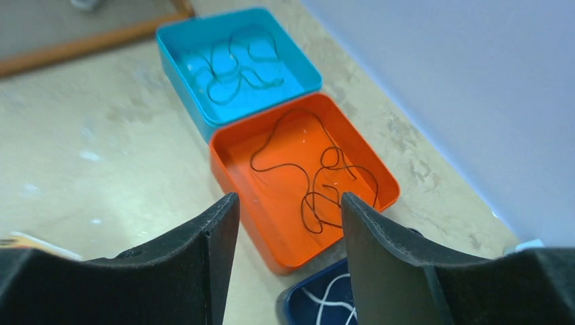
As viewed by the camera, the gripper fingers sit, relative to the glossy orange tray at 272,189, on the right.
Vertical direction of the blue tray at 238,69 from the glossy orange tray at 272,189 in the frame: up
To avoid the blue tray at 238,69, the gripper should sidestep right.
